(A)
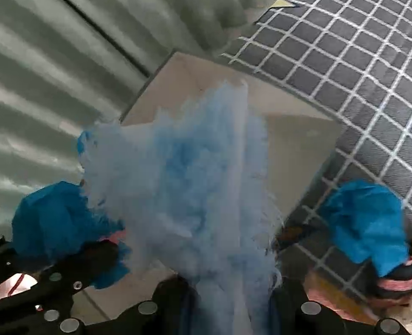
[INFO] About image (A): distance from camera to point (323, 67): 30.7 centimetres
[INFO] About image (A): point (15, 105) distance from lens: 58.5 centimetres
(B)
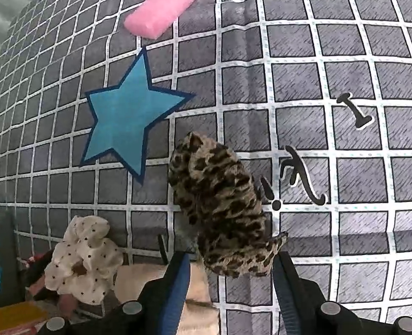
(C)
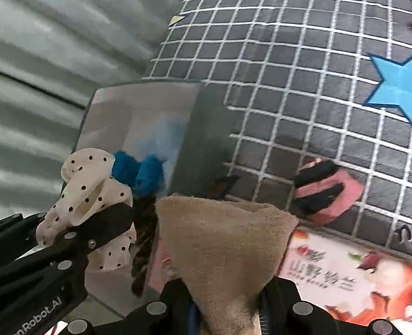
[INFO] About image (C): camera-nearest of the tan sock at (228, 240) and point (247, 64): the tan sock at (228, 240)
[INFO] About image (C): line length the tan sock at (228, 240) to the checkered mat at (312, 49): 33.1 centimetres
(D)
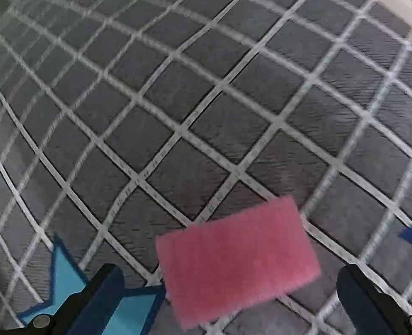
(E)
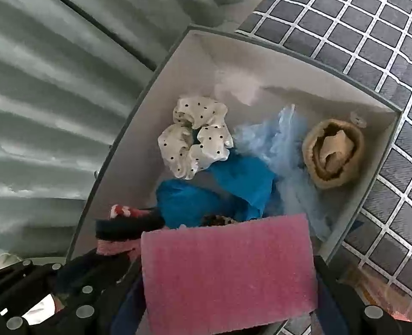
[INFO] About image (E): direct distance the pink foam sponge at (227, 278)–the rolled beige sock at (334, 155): 13.7 centimetres
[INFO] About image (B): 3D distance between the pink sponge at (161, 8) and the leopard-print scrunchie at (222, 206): 19.1 centimetres
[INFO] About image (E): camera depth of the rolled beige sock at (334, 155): 18.3 centimetres
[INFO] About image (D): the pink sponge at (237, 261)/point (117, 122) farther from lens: point (117, 122)
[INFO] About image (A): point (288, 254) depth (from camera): 26.8 centimetres
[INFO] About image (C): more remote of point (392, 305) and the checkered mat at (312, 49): the checkered mat at (312, 49)
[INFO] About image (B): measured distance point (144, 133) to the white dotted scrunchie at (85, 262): 12.0 centimetres
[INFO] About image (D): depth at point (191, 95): 16.3 centimetres
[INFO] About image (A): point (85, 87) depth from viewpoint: 72.6 centimetres
